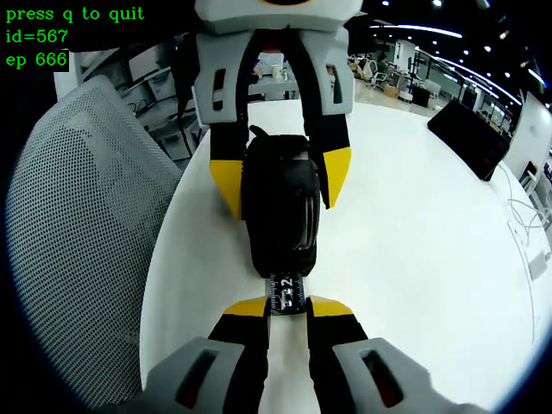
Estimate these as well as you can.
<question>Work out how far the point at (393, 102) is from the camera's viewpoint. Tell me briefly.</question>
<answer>The point at (393, 102) sits about 2.576 m away.</answer>
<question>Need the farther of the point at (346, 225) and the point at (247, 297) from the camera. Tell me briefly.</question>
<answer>the point at (346, 225)</answer>
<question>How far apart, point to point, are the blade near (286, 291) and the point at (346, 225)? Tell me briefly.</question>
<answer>The distance is about 0.087 m.</answer>
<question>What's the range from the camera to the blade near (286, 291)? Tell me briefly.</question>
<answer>It's roughly 0.117 m from the lens.</answer>
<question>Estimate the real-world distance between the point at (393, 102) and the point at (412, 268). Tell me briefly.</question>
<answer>Straight line: 3.824 m.</answer>
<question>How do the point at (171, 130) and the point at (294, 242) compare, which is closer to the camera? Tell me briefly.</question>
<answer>It's the point at (294, 242).</answer>
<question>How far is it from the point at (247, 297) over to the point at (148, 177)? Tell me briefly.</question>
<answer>~0.189 m</answer>
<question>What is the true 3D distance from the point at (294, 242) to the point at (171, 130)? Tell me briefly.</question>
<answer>Just about 1.439 m.</answer>
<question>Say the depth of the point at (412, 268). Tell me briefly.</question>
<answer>0.134 m, roughly.</answer>
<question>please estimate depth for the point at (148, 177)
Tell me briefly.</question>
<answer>The camera is 0.183 m from the point at (148, 177).</answer>
